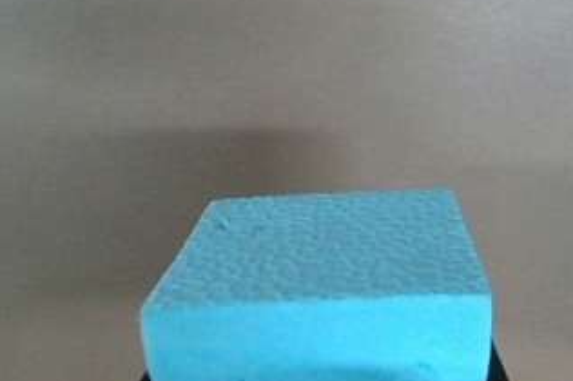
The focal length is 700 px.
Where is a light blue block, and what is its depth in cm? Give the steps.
Position in the image: (316, 325)
Opposite edges: (147, 357), (488, 357)
Apparent span = 488 − 147 = 341 px
Physical span ≈ 5.7 cm
Distance from the camera = focal length × physical span / apparent span = 700 × 5.7 / 341 = 11.7 cm
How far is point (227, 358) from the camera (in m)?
0.12
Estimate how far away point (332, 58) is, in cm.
26.4
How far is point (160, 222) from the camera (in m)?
0.27
